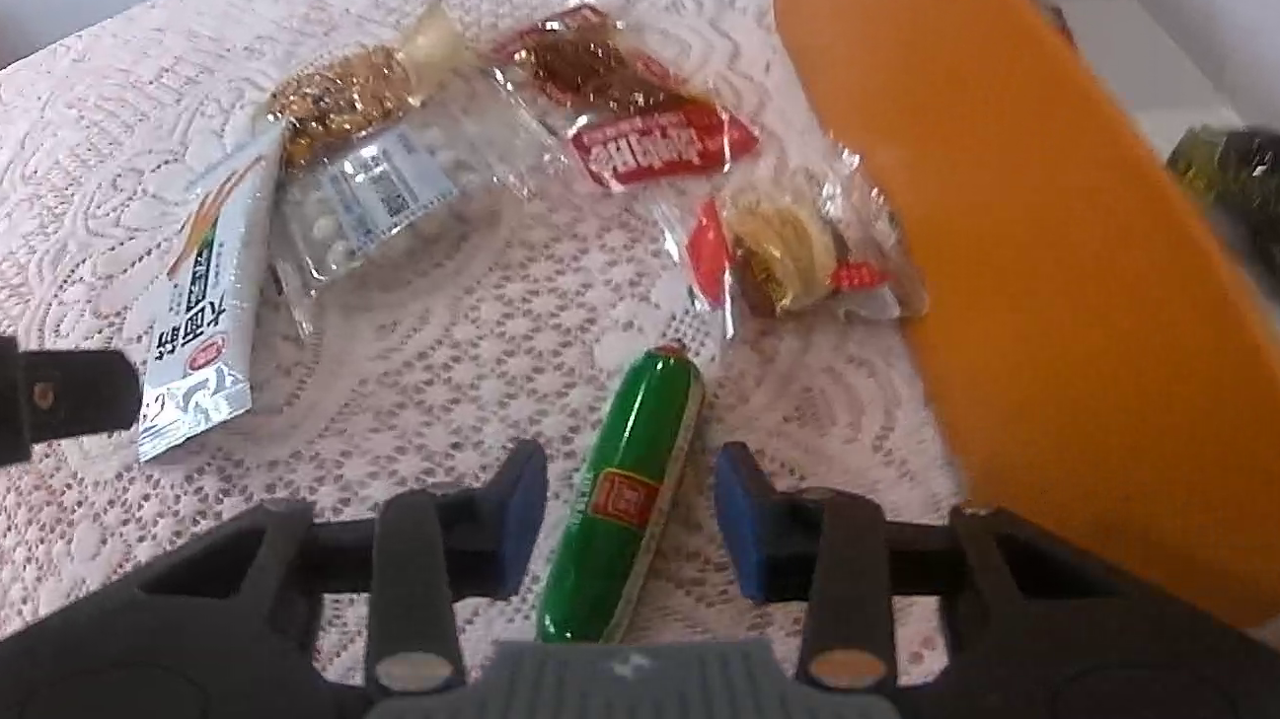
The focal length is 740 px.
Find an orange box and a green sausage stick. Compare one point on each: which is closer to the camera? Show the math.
Orange box: pixel (1019, 231), depth ≈ 13.2 cm
Green sausage stick: pixel (629, 492), depth ≈ 16.8 cm
Depths: 13.2 < 16.8
Closer to the camera: orange box
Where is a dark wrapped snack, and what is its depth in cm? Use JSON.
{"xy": [1266, 191], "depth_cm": 19.5}
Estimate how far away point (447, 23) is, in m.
0.28
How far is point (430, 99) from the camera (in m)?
0.27
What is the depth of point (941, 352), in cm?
18.4
